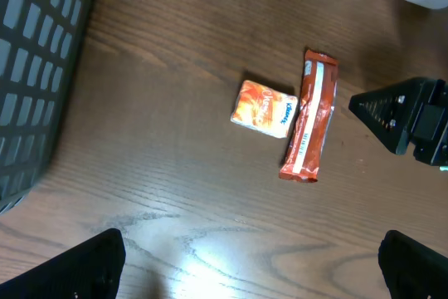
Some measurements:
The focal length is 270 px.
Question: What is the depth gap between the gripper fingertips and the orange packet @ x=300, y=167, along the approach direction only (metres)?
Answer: Around 0.233 m

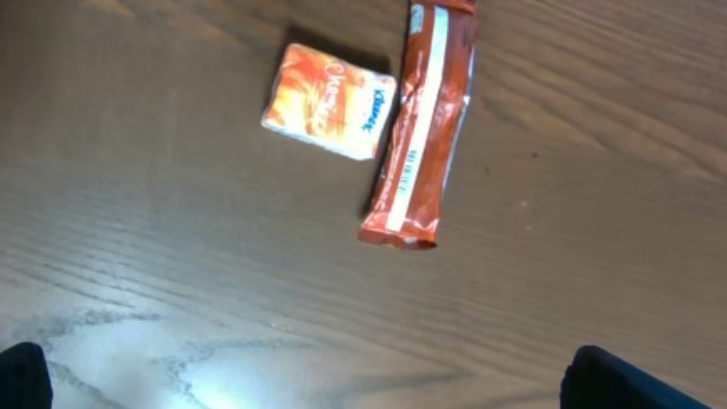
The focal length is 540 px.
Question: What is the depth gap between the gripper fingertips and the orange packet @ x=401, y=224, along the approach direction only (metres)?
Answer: Around 0.232 m

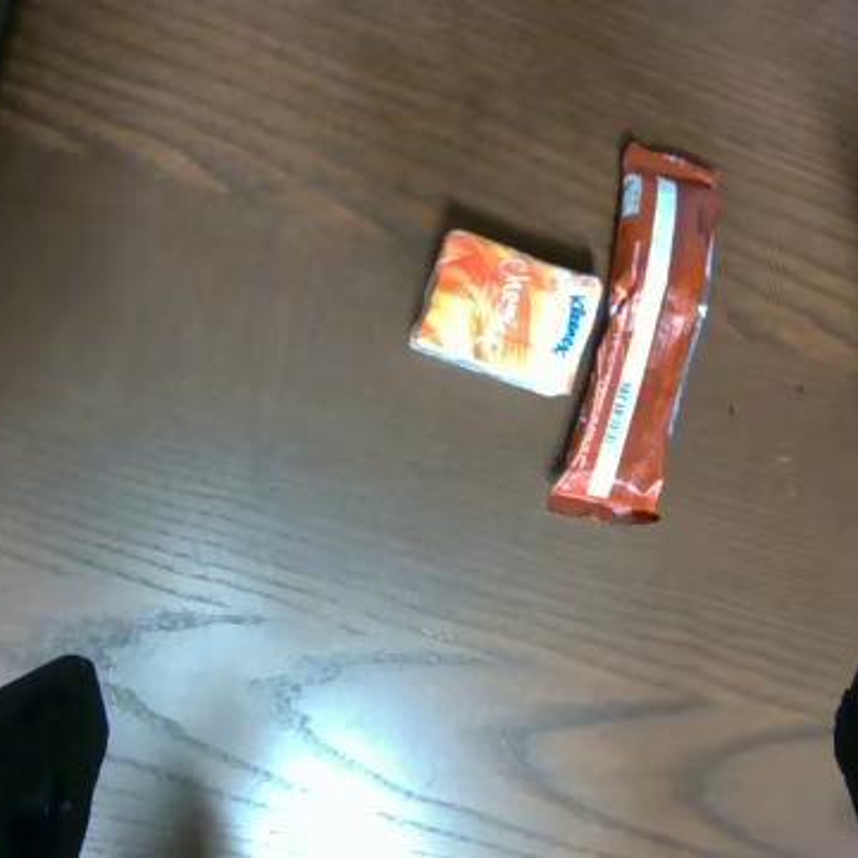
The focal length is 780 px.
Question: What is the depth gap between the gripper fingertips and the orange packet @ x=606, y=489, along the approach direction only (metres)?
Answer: Around 0.232 m

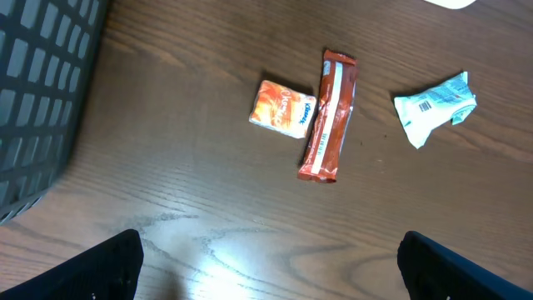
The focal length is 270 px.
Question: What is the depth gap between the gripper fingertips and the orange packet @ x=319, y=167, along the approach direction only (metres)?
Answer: Around 0.233 m

